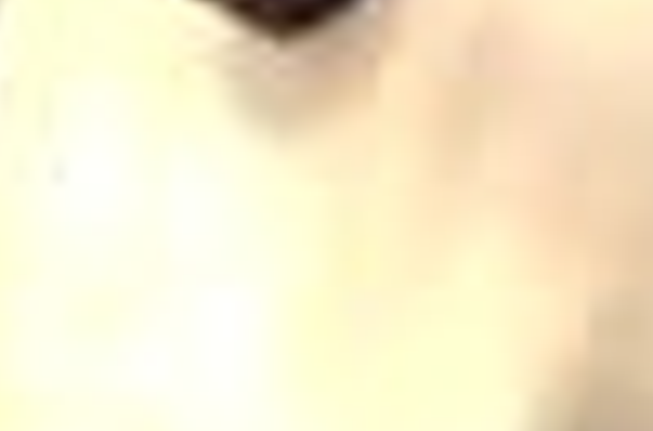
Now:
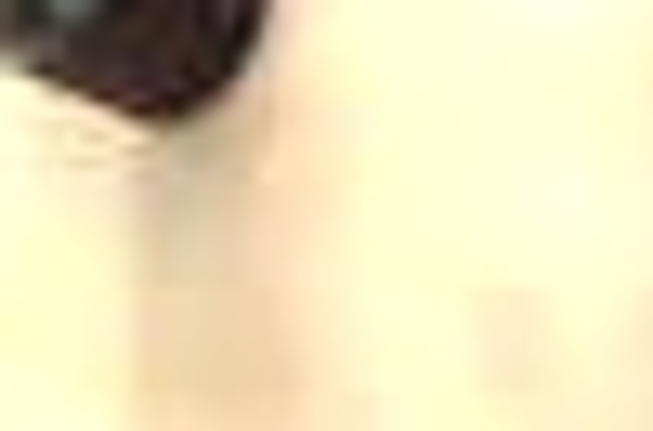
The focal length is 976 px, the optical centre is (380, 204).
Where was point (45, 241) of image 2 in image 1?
[152, 143]
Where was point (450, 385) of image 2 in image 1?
[545, 315]
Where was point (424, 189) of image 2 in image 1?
[534, 123]
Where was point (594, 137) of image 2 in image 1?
out of view
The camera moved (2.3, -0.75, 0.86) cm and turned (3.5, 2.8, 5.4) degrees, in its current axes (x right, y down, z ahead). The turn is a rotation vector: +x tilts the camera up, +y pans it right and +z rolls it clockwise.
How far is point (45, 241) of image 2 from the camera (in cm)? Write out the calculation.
In image 1: (152, 143)
Lens distortion: too large to triangulate
Depth by eye ≈ 54.4 cm
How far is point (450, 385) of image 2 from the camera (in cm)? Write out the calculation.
In image 1: (545, 315)
Lens distortion: small
Corrected for the turn = (545, 315) rotated by (-3.5, -2.8, -5.4) degrees = (510, 361)
Disparity in x = 510 - 450 = 60 px
Pixels from centre = 510 - 380 = 130 px
Depth = (focal length × move right - pixels from centre × move ahead) / disparity = (976 × 2.3 - 130 × 0.86) / 60 = (2244.8 - 111.8) / 60 = 2133 / 60 = 35.5 cm
